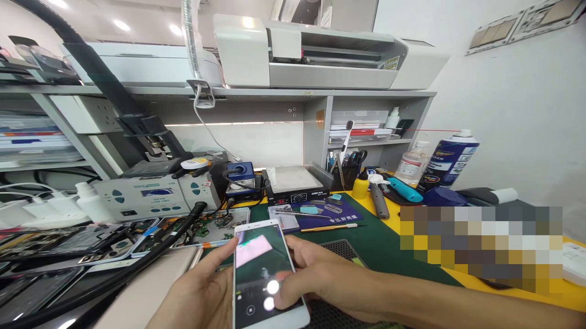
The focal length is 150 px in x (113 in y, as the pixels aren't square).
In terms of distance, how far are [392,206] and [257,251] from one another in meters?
0.332

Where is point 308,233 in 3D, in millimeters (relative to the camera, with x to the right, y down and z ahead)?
(34, 177, 282)

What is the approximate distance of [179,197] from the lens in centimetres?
30.3

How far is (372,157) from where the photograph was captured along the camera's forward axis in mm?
604

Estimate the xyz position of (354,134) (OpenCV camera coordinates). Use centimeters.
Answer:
(17.6, -11.2, 40.7)

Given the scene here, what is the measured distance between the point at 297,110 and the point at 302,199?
1.289ft

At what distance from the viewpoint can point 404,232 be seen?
28.9cm

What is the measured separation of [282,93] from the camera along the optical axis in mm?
325

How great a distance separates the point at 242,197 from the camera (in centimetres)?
37.8

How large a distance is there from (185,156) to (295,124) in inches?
14.68

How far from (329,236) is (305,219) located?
62 mm

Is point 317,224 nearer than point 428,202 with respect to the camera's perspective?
Yes

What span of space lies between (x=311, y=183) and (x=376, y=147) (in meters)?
0.392

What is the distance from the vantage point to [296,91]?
32.7cm

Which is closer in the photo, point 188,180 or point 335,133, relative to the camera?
point 188,180

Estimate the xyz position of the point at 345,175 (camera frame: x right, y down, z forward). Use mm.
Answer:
(156, 42, 417)

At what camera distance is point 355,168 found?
410 mm

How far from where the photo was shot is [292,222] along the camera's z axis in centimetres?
30.4

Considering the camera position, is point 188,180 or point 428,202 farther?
point 428,202

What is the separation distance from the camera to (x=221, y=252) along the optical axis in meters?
0.161

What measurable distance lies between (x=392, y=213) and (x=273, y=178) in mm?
307
